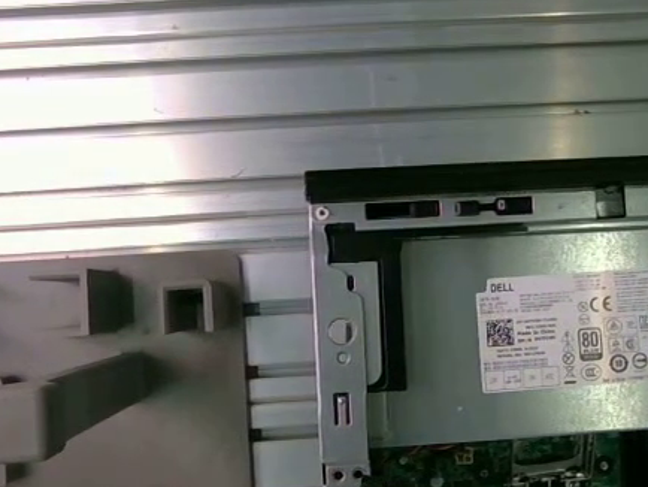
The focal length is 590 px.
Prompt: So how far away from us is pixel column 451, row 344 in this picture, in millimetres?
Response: 216mm.

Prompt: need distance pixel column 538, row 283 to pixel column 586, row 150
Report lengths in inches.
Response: 7.9in.

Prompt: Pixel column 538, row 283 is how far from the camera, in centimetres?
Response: 21.7cm.

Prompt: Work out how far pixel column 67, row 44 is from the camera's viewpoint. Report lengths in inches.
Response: 15.6in.

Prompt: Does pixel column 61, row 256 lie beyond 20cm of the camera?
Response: Yes.

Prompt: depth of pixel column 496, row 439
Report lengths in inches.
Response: 8.4in.

